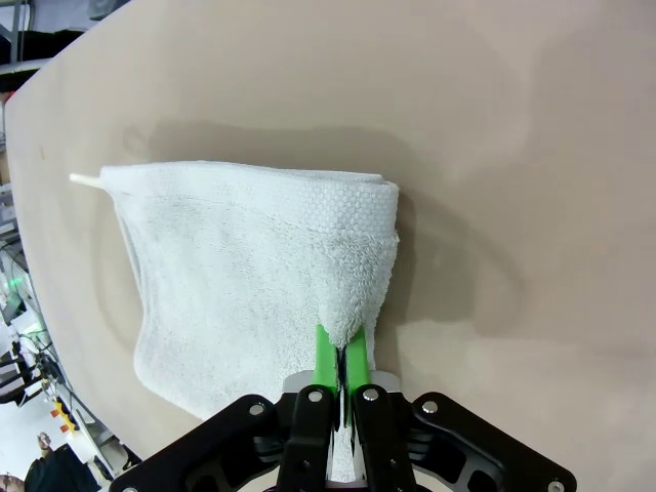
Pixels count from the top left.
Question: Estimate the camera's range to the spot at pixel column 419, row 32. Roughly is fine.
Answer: about 12 centimetres

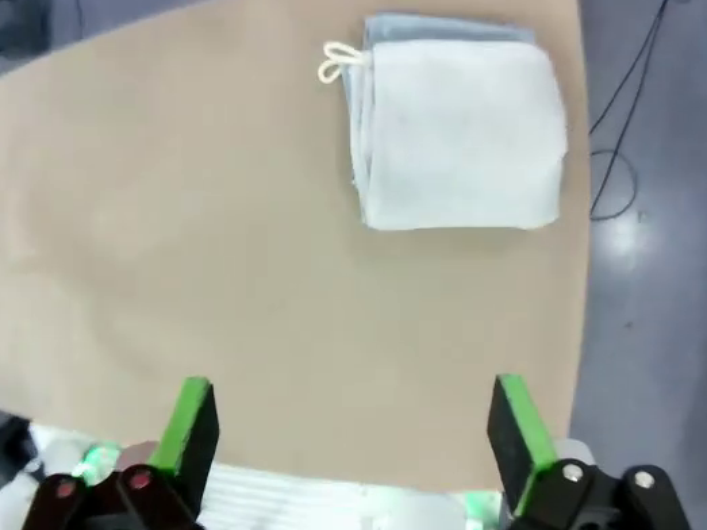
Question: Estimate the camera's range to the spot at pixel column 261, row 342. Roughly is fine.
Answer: about 57 centimetres

